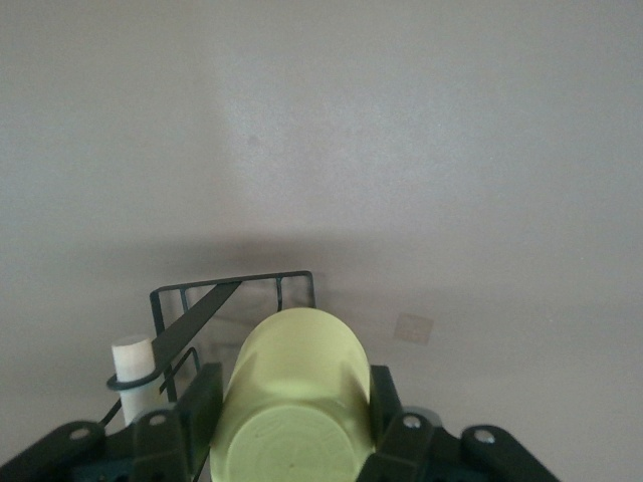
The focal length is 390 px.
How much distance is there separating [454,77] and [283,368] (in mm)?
263

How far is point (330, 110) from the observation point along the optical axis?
0.303 m

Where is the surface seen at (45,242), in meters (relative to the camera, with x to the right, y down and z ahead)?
(-0.227, 0.000, 0.315)

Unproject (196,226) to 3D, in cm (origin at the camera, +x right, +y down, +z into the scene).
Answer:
(-10.3, -1.3, 31.4)

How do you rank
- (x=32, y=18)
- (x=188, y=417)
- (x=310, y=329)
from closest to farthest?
1. (x=188, y=417)
2. (x=310, y=329)
3. (x=32, y=18)

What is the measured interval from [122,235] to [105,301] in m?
0.058

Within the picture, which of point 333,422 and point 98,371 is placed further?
point 98,371

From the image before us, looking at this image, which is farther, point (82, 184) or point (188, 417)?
point (82, 184)

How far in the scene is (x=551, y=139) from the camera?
1.004 feet

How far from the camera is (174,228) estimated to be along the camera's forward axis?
31.4cm

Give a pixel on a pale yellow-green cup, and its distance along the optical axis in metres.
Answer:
(297, 398), 0.129 metres

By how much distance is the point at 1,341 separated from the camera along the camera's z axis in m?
0.324

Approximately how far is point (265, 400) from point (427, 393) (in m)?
0.240

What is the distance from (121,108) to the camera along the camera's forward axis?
0.303 m

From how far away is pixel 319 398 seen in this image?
12.9 centimetres

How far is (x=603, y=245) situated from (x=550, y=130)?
0.105 metres

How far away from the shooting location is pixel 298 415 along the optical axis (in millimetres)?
126

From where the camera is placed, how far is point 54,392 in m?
0.329
